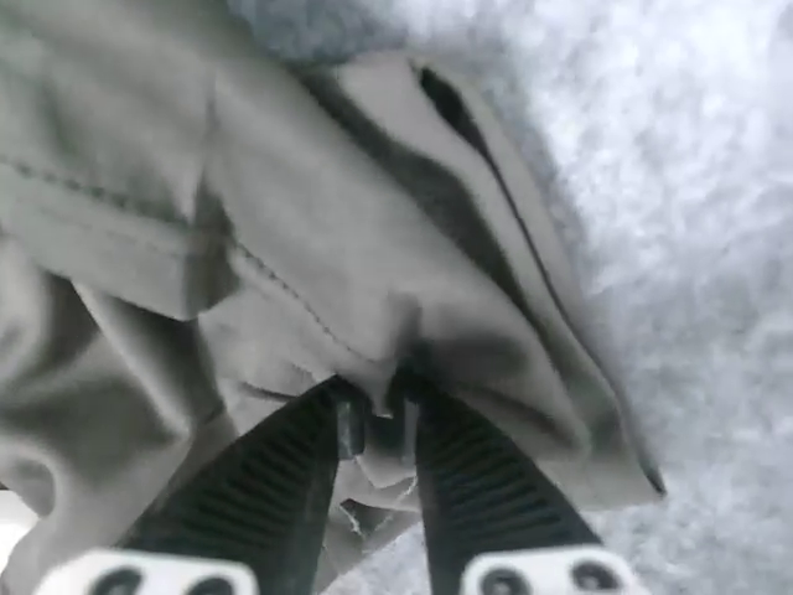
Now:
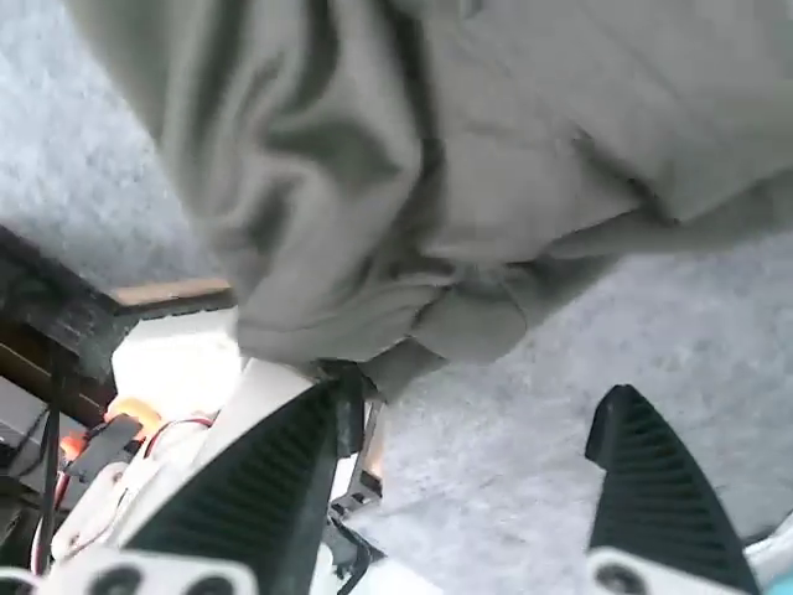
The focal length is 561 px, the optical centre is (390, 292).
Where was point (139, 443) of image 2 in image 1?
out of view
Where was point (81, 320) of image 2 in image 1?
out of view
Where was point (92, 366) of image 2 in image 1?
out of view
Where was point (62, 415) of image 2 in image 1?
out of view
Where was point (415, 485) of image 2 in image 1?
out of view
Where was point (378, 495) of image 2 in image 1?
out of view
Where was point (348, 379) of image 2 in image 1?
on the gripper
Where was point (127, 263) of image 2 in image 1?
out of view
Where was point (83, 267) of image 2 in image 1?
out of view
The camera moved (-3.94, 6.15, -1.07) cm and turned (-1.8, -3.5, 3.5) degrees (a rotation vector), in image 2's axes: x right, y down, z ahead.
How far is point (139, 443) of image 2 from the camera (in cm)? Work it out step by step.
Match in image 1: out of view, so can't triangulate
Depth ≈ 23.3 cm
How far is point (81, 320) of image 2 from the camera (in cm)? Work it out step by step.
Match in image 1: out of view, so can't triangulate
Depth ≈ 22.6 cm
